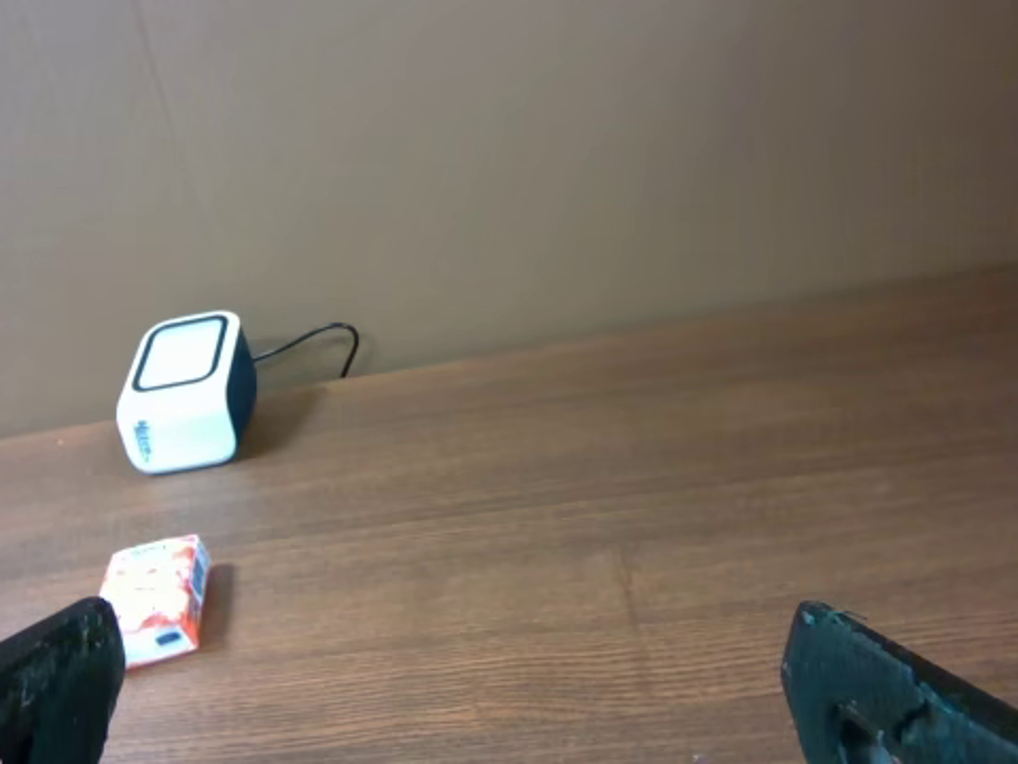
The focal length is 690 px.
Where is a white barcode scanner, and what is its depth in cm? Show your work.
Position in the image: (189, 393)
Edges: (116, 404), (254, 381)
Span in the image = √((254 - 116)² + (404 - 381)²) = 140 px
True span ≈ 10.7 cm
Depth = focal length · true span / span in the image = 690 · 10.7 / 140 = 52.7 cm
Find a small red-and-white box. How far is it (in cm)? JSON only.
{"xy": [155, 571], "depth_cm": 37.9}
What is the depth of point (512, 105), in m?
0.553
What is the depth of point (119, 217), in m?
0.597
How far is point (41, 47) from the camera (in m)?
0.537
